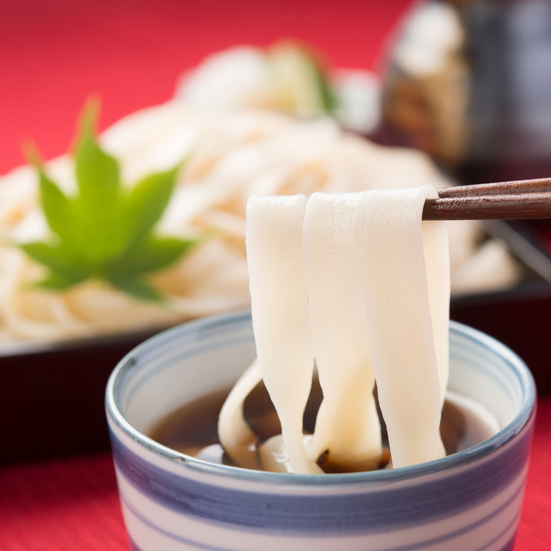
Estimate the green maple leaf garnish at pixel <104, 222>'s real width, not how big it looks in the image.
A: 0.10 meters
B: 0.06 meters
B: 0.06 meters
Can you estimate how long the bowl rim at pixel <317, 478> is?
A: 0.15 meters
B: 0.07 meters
B: 0.07 meters
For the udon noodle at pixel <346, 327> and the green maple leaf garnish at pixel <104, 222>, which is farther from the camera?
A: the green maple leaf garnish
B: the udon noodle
A: the green maple leaf garnish
